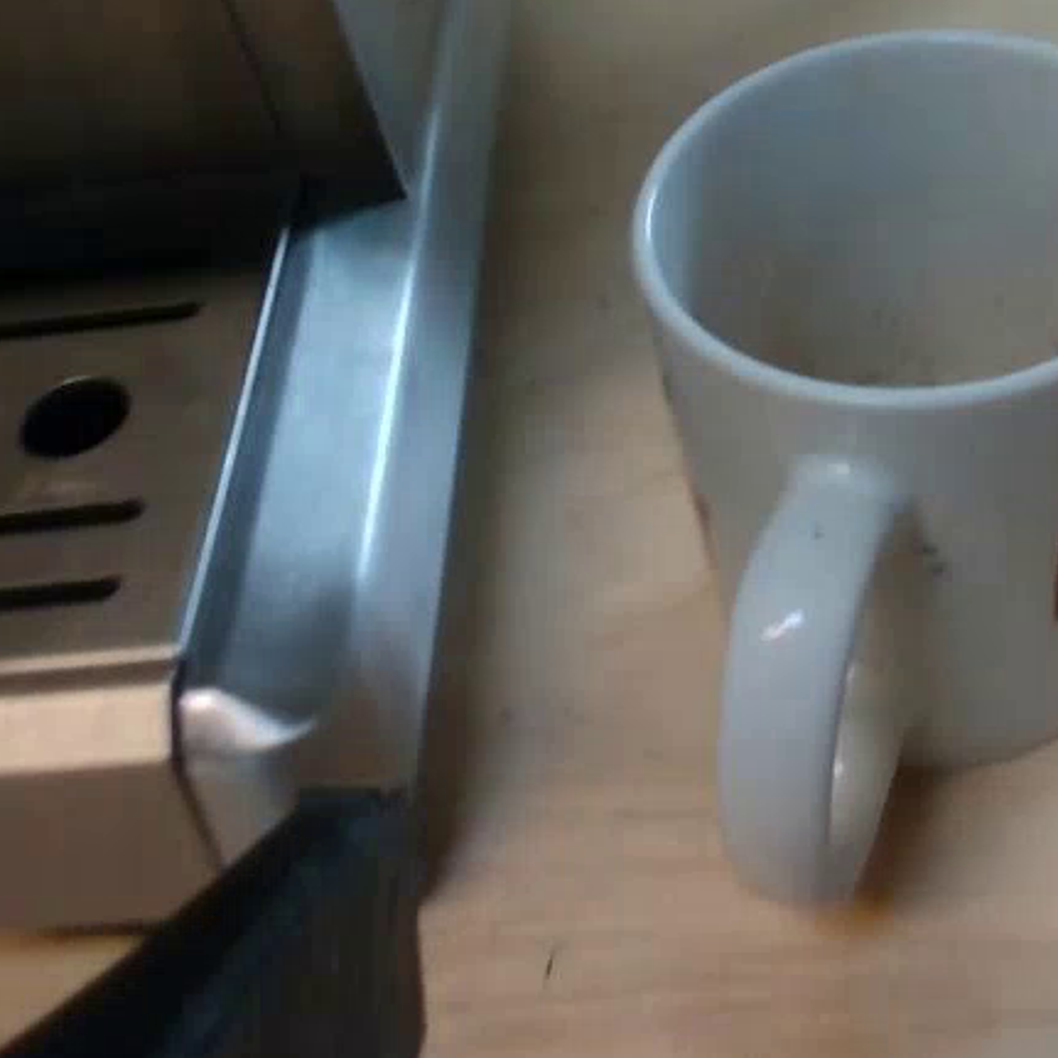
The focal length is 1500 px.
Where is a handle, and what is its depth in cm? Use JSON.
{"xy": [811, 754], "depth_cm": 18.6}
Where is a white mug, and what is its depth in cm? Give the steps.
Position in the image: (919, 246)
Edge pixels: (893, 36), (1003, 757)
Apparent span = √((1003 − 893)² + (757 − 36)²) = 729 px
Actual span ≈ 12.0 cm
Distance from the camera = focal length × actual span / apparent span = 1500 × 12.0 / 729 = 24.7 cm
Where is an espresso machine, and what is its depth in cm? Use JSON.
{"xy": [222, 121], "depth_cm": 29.0}
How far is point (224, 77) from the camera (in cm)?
28.3
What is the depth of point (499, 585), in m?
0.296
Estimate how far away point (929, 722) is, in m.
0.245
